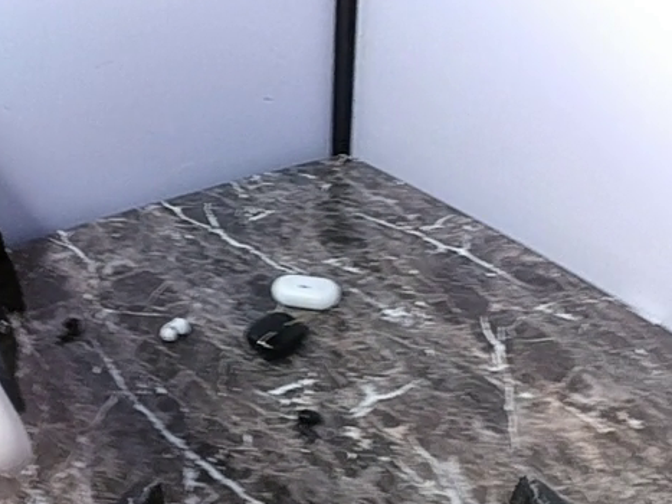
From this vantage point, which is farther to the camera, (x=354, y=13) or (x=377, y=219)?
(x=354, y=13)

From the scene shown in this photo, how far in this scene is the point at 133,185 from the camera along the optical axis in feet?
2.38

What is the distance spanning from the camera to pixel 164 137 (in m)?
0.73

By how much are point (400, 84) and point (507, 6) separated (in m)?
0.24

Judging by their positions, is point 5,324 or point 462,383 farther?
point 462,383

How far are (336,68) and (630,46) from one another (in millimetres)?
531

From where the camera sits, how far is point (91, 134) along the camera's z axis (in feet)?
2.13

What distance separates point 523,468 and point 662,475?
13.0cm

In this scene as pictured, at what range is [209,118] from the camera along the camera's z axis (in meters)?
0.76

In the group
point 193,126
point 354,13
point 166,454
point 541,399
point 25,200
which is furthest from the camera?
point 354,13

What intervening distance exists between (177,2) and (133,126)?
198 mm

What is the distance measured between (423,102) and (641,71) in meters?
0.35

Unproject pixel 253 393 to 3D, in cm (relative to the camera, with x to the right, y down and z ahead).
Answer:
(-7.0, 12.0, 40.3)

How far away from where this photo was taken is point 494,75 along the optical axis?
62.3cm

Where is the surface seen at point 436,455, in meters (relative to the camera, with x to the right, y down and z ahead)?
(0.078, 0.156, 0.353)

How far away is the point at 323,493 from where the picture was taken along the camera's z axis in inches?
12.71

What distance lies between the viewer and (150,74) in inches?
26.30

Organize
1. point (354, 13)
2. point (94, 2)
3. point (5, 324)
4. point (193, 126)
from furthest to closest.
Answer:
1. point (354, 13)
2. point (193, 126)
3. point (94, 2)
4. point (5, 324)

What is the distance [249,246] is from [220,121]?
28.0cm

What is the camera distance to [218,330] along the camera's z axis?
0.47 metres

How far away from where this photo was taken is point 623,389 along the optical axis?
16.03 inches

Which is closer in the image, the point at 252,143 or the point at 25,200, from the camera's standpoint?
the point at 25,200

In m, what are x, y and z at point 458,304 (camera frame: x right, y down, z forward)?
(0.132, 0.056, 0.520)
